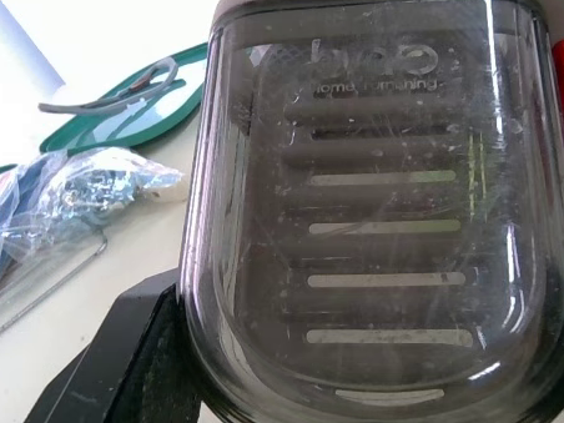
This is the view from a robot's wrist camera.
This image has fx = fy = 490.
Would point column 477, row 340 be more than 3 inches from the camera in this shot? Answer: nope
does point column 86, row 186 sit closer to the lens than point column 54, row 399 does Answer: nope
Quick one: point column 424, row 263 nearer the lens than point column 97, row 223? Answer: yep
How far from the camera would you say point column 305, row 396 is in inches? Answer: 2.7 inches
How far is point column 559, row 332 from me, looking through this camera in inches? Answer: 2.6 inches
